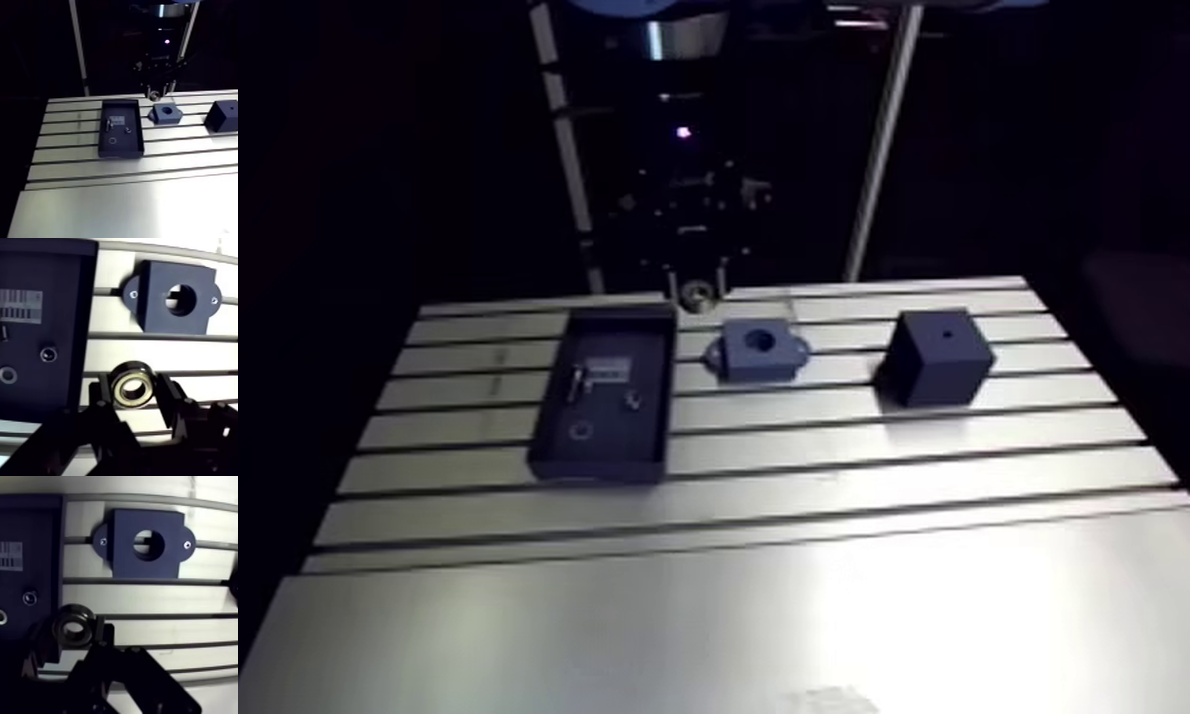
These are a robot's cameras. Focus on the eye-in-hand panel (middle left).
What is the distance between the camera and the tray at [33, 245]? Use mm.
211 millimetres.
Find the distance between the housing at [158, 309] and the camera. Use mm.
262 millimetres.
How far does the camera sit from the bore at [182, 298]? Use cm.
28.1 centimetres.
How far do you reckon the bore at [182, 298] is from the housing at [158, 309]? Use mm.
40 millimetres.
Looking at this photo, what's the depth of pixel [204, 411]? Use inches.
5.3 inches.
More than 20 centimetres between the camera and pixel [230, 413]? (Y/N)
N.
